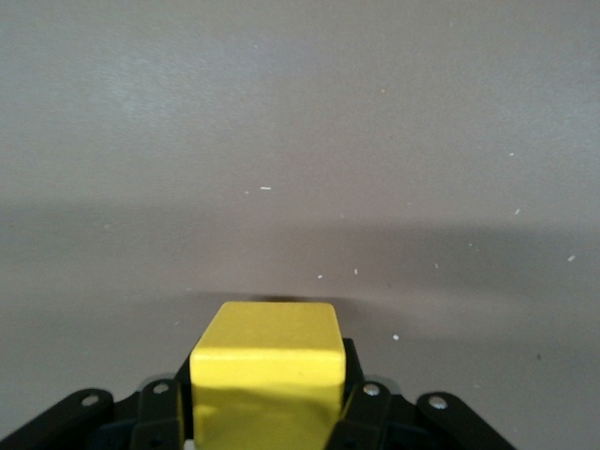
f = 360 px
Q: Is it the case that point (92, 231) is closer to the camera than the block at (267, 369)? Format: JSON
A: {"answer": false}
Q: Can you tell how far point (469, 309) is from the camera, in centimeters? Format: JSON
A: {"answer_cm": 18}
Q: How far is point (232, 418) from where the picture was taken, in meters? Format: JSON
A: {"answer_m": 0.12}
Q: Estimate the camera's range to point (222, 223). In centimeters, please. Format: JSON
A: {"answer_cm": 18}
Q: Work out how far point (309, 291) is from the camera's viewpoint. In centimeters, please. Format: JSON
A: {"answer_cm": 18}
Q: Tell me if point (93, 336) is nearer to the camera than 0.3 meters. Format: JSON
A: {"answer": true}
